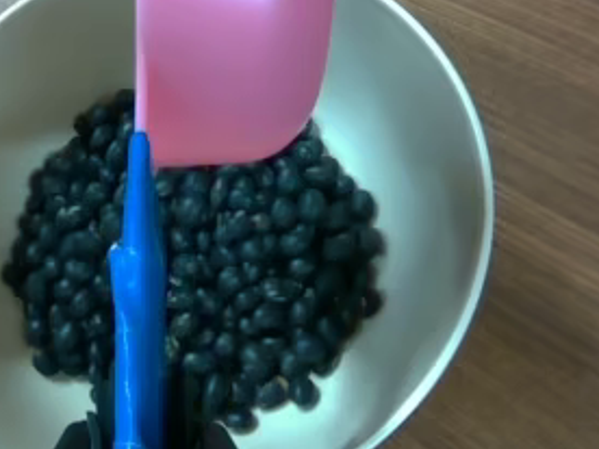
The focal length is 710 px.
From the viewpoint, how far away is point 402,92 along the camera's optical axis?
8.48 inches

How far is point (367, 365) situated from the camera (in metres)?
0.218

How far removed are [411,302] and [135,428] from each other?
0.475 feet

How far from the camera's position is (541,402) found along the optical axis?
26.6 cm

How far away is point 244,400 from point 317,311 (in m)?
0.036

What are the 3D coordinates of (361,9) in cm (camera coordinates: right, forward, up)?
(1.7, 20.9, 6.2)

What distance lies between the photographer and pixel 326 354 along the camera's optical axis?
22.8cm

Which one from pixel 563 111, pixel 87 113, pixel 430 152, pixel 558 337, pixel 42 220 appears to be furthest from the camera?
pixel 563 111

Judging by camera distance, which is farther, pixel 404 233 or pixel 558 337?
pixel 558 337

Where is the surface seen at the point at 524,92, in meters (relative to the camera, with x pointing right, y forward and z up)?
(0.088, 0.307, 0.054)

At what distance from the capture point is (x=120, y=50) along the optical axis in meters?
0.244

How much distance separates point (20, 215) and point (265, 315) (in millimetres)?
95

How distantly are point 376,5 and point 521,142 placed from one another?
4.68 inches

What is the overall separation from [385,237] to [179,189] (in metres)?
0.068

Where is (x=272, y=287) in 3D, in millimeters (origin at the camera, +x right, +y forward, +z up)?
(-9, 226, -20)

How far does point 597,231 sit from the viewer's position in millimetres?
286

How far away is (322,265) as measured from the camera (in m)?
0.234

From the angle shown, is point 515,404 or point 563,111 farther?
point 563,111

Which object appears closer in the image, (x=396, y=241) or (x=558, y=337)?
(x=396, y=241)

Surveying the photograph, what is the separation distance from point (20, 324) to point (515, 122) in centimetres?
20.7

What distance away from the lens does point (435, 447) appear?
0.859ft

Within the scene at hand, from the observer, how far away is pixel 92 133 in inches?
9.83

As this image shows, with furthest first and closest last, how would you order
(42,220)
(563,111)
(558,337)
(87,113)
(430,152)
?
(563,111) > (558,337) > (87,113) > (42,220) > (430,152)
